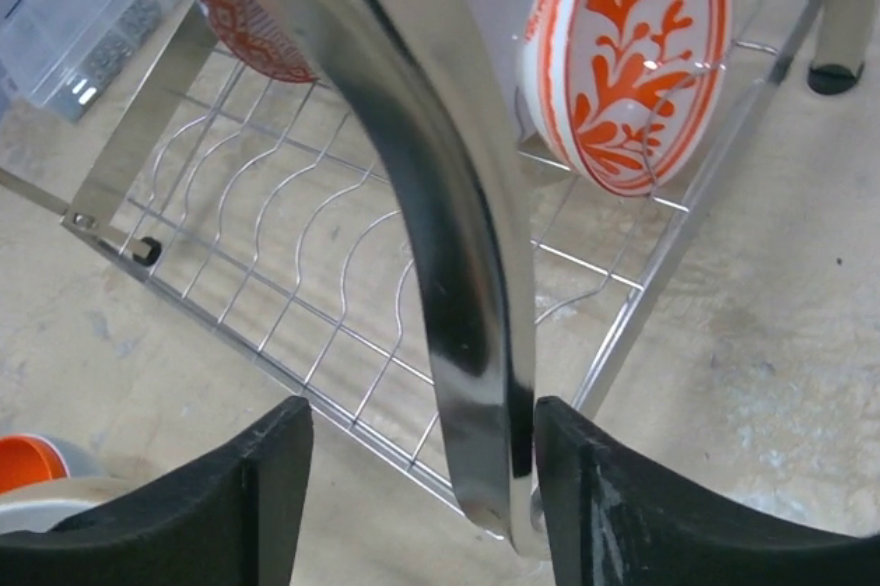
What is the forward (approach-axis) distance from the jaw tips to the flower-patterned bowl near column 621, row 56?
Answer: 15.2 cm.
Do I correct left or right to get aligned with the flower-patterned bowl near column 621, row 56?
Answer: Right.
